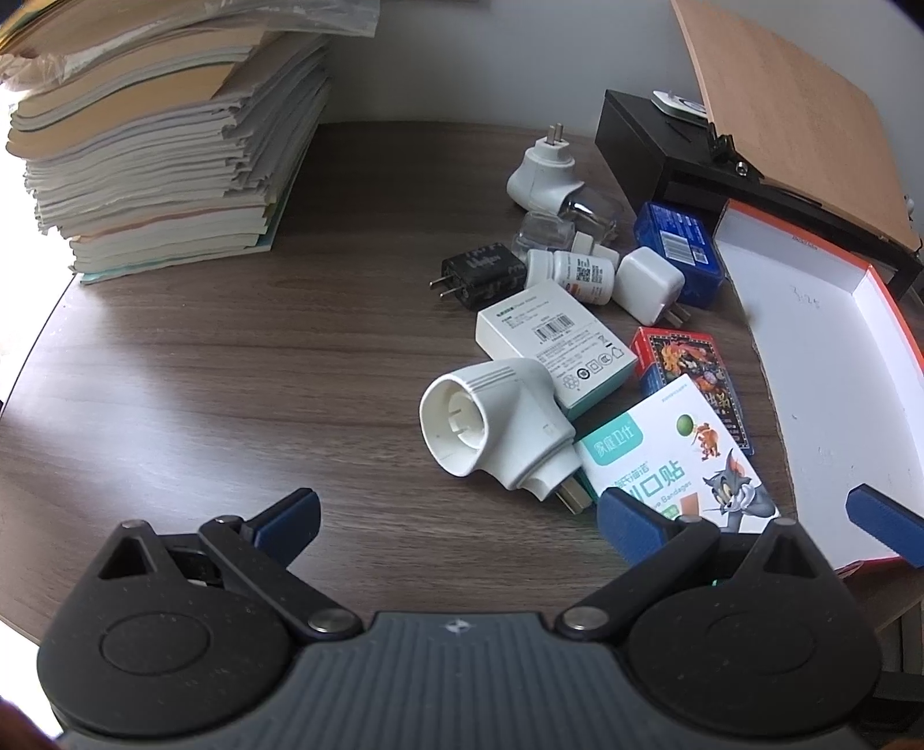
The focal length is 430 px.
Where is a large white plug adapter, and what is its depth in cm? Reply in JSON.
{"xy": [496, 427], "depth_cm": 17.6}
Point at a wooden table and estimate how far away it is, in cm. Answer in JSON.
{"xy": [231, 369], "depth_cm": 24.2}
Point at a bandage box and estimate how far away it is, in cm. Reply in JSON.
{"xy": [675, 461], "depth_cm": 17.7}
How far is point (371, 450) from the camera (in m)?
0.22
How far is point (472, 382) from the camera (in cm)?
17.4
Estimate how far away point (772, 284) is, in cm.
32.6
